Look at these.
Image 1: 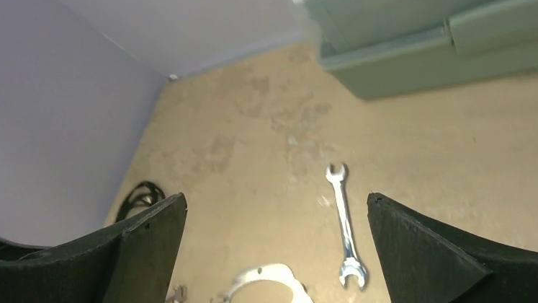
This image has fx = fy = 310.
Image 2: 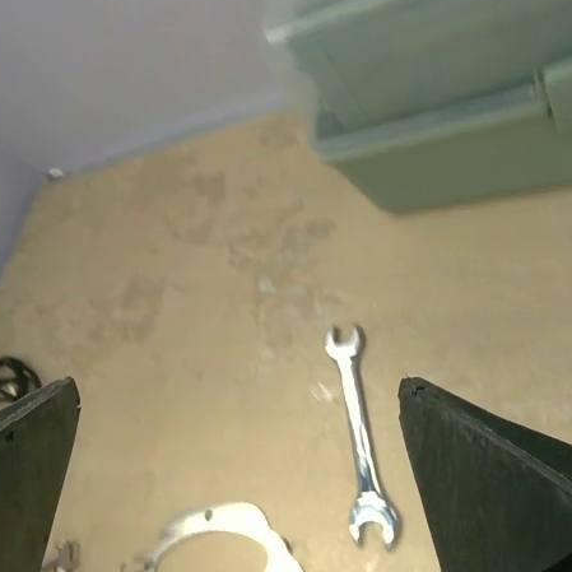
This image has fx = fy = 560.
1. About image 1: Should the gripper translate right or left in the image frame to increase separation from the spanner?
Left
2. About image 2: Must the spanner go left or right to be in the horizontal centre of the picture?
Left
